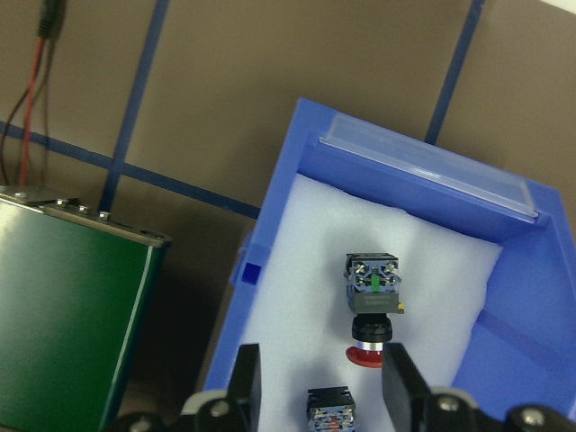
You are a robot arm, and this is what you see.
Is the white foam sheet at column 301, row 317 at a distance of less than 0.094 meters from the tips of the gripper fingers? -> Nope.
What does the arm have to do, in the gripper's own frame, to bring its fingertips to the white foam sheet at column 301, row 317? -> 0.004 meters to the left, then 0.041 meters down, then 0.166 meters forward.
